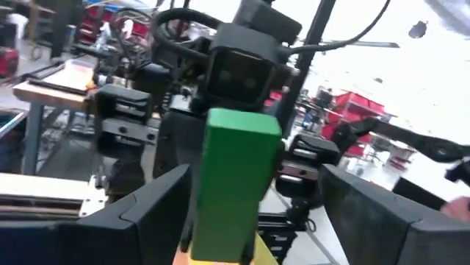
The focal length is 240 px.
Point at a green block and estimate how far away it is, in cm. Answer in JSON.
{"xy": [242, 140], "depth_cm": 8.1}
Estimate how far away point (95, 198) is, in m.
0.637
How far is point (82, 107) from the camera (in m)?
1.404
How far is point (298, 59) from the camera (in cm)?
61.3
